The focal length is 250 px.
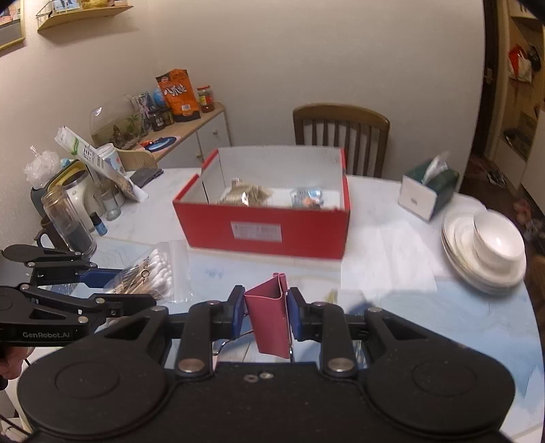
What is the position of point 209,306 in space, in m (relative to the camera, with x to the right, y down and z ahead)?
(-0.023, 0.030, 0.097)

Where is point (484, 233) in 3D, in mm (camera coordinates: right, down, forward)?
(364, 0, 310)

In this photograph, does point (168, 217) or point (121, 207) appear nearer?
point (168, 217)

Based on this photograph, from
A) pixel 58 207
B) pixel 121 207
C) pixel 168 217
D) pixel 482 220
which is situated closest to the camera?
pixel 482 220

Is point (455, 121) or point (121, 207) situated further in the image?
point (455, 121)

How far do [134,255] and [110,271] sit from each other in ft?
1.00

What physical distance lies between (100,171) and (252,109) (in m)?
0.88

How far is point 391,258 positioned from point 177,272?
348mm

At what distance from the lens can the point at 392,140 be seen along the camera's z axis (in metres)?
1.07

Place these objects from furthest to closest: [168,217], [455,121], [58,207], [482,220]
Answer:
[455,121] > [168,217] > [58,207] > [482,220]

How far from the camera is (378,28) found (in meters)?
0.73

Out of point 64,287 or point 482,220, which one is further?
point 64,287

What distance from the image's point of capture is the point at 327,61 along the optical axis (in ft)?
2.99

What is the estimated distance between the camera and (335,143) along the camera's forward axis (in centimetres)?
116.1

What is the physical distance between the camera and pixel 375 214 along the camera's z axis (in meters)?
0.49

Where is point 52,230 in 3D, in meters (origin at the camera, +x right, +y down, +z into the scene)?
(-0.522, -0.005, 0.455)

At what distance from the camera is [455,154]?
3.233ft

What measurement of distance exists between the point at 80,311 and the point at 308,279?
1.061 feet

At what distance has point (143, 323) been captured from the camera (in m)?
0.08

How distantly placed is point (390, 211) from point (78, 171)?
2.629 ft

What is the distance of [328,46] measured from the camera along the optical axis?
863mm

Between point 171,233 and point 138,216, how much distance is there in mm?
145

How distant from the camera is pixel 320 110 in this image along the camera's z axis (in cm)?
105.8
